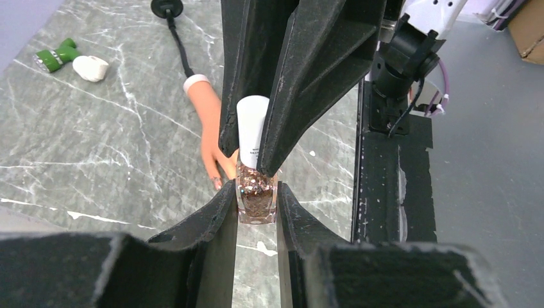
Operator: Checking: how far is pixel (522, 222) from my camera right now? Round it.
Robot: 43 centimetres
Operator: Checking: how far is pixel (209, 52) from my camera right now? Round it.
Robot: 58 centimetres
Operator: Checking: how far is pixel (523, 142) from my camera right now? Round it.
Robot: 49 centimetres
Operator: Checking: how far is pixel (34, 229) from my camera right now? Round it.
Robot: 41 centimetres
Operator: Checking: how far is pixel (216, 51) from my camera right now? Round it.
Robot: 59 centimetres
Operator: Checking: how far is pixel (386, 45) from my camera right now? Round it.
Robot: 43 centimetres
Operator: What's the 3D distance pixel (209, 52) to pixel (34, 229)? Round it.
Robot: 43 centimetres
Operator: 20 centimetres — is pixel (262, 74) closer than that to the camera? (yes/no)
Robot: yes
